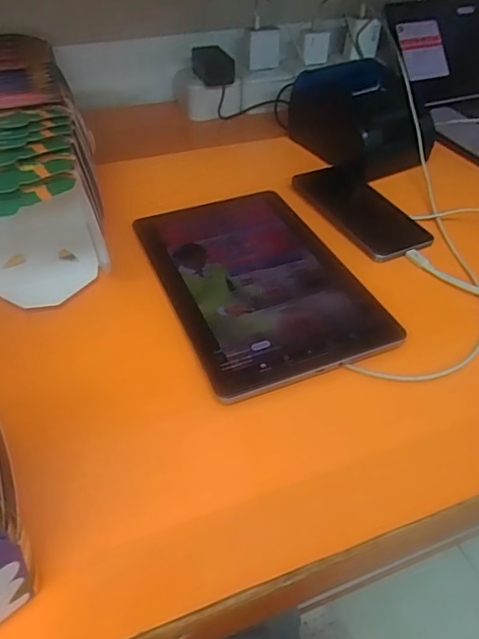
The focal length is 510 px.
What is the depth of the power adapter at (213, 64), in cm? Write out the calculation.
Opposite edges: (191, 66), (235, 66)
Physical span ~ 6.1 cm
Apparent span = 235 - 191 = 44 px
Distance from the camera = focal length * physical span / apparent span = 510 * 6.1 / 44 = 70.7 cm
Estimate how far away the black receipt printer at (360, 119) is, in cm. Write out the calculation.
Opposite edges: (286, 123), (433, 123)
Physical span ~ 18.3 cm
Apparent span = 433 - 286 = 147 px
Distance from the camera = focal length * physical span / apparent span = 510 * 18.3 / 147 = 63.5 cm
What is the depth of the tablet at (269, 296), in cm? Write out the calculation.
Opposite edges: (229, 198), (315, 374)
Physical span ~ 18.1 cm
Apparent span = sqrt((315 - 229)**2 + (374 - 198)**2) = 196 px
Distance from the camera = focal length * physical span / apparent span = 510 * 18.1 / 196 = 47.1 cm
